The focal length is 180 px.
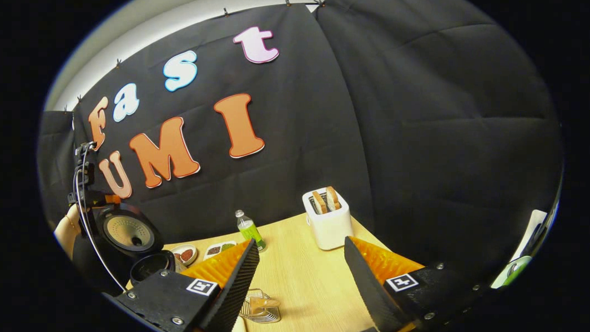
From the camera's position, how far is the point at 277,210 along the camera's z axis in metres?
0.87

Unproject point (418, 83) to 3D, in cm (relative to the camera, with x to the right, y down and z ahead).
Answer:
(44.2, -33.2, 45.1)

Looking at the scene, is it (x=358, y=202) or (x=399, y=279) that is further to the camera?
(x=358, y=202)

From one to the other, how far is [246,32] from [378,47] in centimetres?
64.7

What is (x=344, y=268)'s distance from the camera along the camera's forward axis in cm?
40.8

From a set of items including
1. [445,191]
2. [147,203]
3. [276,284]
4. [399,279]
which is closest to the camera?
[399,279]

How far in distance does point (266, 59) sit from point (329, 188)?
2.356 feet

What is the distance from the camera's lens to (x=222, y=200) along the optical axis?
80.9 cm

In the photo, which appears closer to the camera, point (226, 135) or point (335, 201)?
point (335, 201)

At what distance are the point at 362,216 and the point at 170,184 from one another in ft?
3.52

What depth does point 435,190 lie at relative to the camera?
1.717 feet

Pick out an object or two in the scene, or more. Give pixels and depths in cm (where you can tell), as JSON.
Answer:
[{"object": "green label", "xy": [250, 230], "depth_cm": 57.9}, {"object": "rice cooker", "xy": [132, 242]}, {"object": "white toaster", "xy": [328, 220], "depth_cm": 46.9}, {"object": "wooden tabletop", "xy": [307, 281], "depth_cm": 40.2}, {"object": "wire holder", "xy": [261, 305]}]

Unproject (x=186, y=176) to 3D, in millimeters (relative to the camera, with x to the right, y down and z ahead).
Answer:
(-523, 58, 742)

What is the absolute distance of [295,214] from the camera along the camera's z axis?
894mm

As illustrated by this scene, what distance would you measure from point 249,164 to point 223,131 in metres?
0.21

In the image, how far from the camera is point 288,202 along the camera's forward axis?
87.2 centimetres

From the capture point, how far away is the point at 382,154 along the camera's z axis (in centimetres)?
74.2

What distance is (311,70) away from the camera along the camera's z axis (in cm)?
73.5
